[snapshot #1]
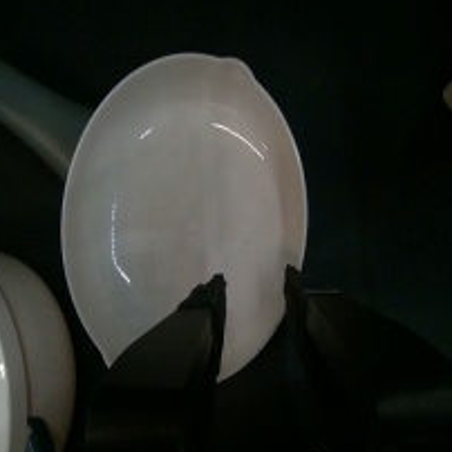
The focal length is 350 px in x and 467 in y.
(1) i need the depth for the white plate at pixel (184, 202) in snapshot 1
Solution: Roughly 17.1 cm.
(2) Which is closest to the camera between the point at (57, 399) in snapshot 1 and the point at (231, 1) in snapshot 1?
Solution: The point at (57, 399) in snapshot 1 is closer.
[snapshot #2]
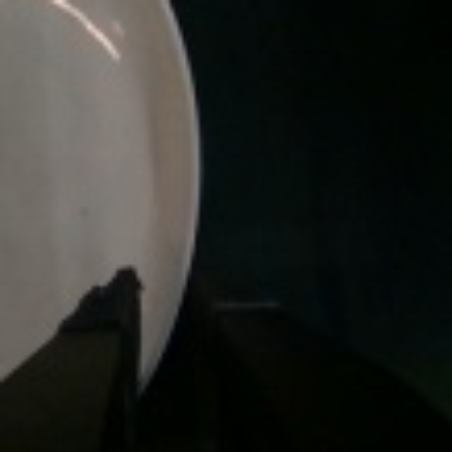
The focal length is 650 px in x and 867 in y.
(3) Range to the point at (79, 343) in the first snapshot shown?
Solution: About 18.1 cm.
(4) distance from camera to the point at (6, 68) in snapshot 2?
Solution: Close to 15.2 cm.
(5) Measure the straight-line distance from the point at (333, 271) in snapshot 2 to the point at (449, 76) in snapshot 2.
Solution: Roughly 4.6 cm in a straight line.
